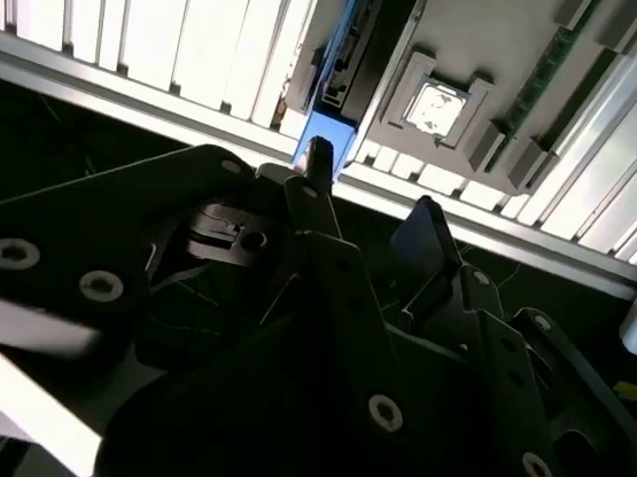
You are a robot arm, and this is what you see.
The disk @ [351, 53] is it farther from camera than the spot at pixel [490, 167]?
No.
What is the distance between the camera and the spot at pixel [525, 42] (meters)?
Roughly 0.299 meters from the viewpoint.
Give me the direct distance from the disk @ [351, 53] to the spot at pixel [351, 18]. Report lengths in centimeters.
They're about 1.2 centimeters apart.
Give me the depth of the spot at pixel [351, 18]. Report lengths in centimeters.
Roughly 16.7 centimeters.
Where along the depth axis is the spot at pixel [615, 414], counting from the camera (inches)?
It's about 3.7 inches away.
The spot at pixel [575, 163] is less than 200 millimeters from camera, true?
No.
